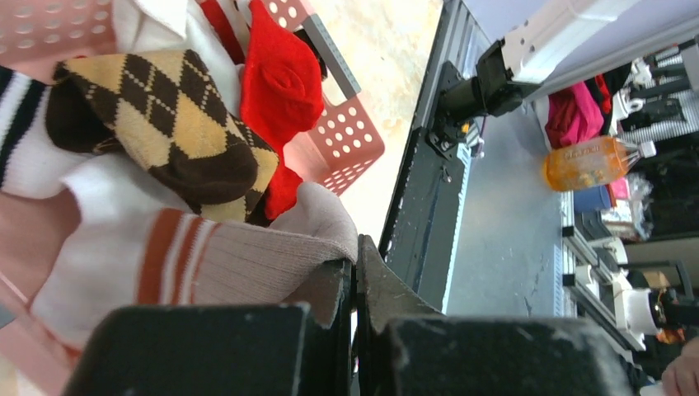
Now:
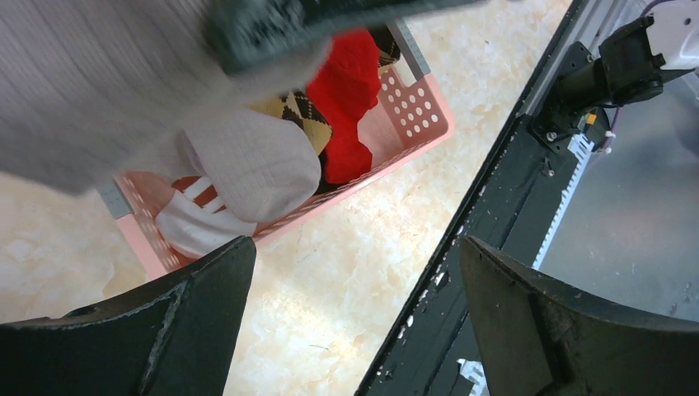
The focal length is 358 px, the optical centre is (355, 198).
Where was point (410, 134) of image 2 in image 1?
[337, 154]
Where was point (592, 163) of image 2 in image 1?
[473, 167]
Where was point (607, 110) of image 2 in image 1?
[478, 119]
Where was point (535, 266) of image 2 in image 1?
[451, 266]
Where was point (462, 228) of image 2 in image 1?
[391, 242]
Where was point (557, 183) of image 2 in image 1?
[454, 188]
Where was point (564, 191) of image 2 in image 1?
[459, 194]
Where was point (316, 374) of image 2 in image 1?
out of view
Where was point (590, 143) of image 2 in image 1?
[469, 150]
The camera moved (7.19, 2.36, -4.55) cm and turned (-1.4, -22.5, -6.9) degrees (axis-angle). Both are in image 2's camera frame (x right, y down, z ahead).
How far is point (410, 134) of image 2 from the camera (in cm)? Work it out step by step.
Same point in image 1: (337, 154)
Lens distortion: small
With the camera's turn undone = (337, 154) rotated by (1.4, 22.5, 6.9) degrees = (489, 149)
Shift in x = 489 - 410 = 79 px
Pixels from centre = 489 - 355 = 134 px
Depth = (focal length * move right - pixels from centre * move ahead) / shift = (358 * 7.19 - 134 * (-4.55)) / 79 = (2574.02 - (-609.7)) / 79 = 3183.72 / 79 = 40.3 cm
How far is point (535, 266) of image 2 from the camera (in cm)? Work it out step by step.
Same point in image 1: (451, 266)
Lens distortion: small
With the camera's turn undone = (451, 266) rotated by (1.4, 22.5, 6.9) degrees = (617, 293)
Shift in x = 617 - 535 = 82 px
Pixels from centre = 617 - 355 = 262 px
Depth = (focal length * move right - pixels from centre * move ahead) / shift = (358 * 7.19 - 262 * (-4.55)) / 82 = (2574.02 - (-1192.1)) / 82 = 3766.12 / 82 = 45.9 cm
